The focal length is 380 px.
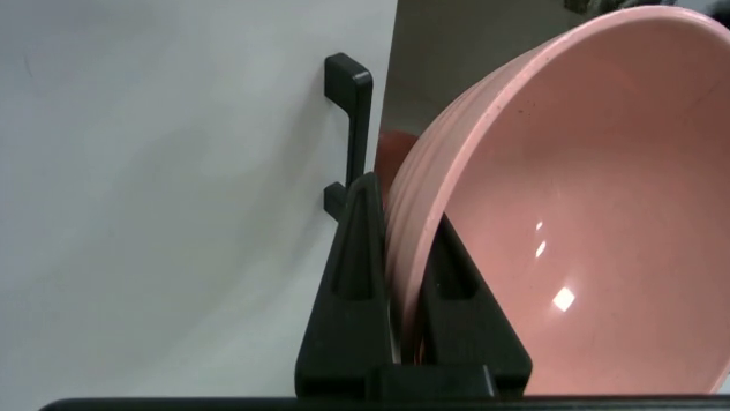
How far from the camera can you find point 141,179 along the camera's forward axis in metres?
0.145

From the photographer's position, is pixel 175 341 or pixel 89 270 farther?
pixel 175 341

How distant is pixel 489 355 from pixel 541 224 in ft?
0.361

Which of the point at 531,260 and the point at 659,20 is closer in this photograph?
the point at 659,20

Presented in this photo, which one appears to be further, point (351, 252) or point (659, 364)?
point (659, 364)

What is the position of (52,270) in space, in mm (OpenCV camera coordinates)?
(-119, 25, 140)

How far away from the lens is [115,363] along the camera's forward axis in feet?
0.621

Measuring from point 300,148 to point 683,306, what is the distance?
17.9 cm

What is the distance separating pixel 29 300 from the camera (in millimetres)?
140

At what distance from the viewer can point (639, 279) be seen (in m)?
0.152

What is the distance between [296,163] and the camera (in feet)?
0.662

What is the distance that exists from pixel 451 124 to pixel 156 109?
106mm

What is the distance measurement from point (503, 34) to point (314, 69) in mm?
422

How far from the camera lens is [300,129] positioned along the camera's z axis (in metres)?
0.190

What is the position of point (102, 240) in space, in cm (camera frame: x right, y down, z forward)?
(-10.5, 1.4, 14.8)

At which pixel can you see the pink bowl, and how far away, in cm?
(561, 206), 15.8 cm

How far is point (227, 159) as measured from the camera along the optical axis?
0.555 feet

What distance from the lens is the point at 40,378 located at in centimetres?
16.3
